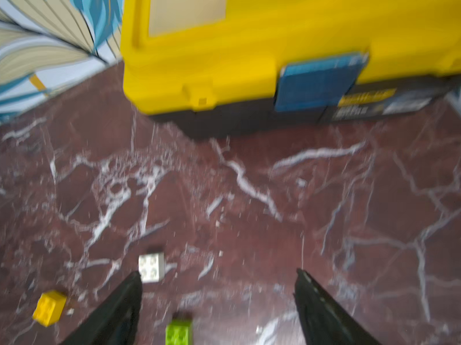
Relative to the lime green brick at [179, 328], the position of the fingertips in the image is higher.
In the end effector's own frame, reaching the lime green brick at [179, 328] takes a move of 54 millimeters to the left, 208 millimeters down and 81 millimeters forward.
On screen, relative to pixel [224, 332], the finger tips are higher.
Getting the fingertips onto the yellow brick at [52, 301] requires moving 267 millimeters to the left, 227 millimeters down and 124 millimeters forward.
